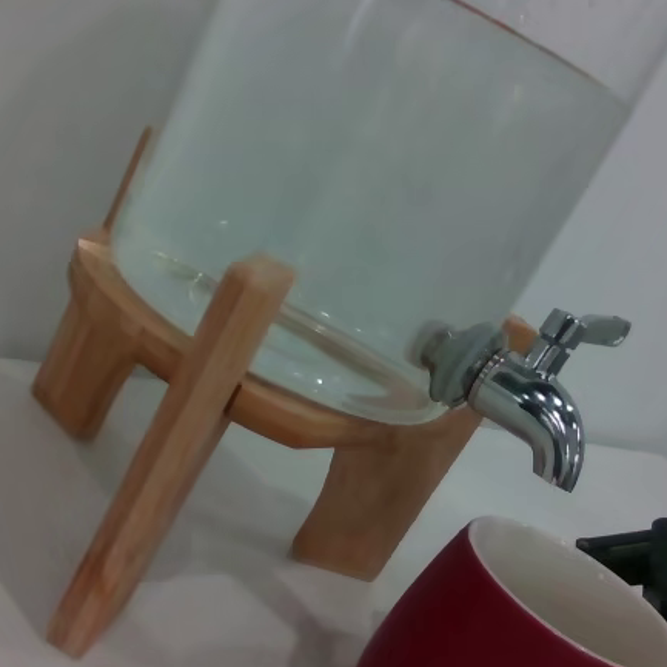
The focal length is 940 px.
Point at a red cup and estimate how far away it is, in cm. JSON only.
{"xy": [515, 633], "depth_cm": 26.1}
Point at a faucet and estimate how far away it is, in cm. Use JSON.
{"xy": [512, 387], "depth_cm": 29.8}
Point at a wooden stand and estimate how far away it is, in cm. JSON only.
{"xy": [388, 467], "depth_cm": 37.4}
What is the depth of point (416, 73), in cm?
27.0
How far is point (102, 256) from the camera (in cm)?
32.4
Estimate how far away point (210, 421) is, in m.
0.269
